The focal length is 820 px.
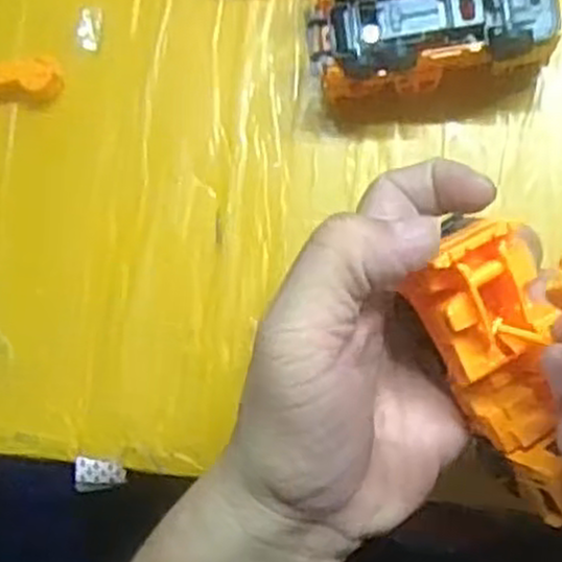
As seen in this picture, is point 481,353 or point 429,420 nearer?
point 481,353

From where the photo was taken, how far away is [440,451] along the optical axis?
276 millimetres

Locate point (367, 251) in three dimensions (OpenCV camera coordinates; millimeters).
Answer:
(25, -8, 229)

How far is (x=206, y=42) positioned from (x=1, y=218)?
0.423 feet

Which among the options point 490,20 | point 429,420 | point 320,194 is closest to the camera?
point 429,420

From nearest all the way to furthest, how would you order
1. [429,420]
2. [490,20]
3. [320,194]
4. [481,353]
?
[481,353]
[429,420]
[490,20]
[320,194]

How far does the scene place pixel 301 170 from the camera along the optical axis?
1.254ft

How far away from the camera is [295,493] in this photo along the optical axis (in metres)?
0.244

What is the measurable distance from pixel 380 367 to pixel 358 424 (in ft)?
0.119

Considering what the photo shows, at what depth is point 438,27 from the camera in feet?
1.125

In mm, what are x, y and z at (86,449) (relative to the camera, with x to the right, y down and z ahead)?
(-89, 78, 378)

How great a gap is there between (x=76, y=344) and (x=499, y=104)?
0.224 meters

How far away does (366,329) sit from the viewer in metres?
0.247

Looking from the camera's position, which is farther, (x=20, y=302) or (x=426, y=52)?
(x=20, y=302)

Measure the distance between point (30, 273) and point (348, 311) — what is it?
0.215 metres

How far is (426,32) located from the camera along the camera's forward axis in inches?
13.52

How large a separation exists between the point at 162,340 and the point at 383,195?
0.138 metres

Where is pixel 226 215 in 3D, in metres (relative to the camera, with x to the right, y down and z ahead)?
(-0.025, -0.029, 0.386)

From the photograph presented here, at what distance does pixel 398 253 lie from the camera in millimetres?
231

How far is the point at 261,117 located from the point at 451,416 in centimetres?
17.6

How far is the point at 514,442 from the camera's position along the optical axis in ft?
0.870

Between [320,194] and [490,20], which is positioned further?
[320,194]

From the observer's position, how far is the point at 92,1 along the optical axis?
0.411 m
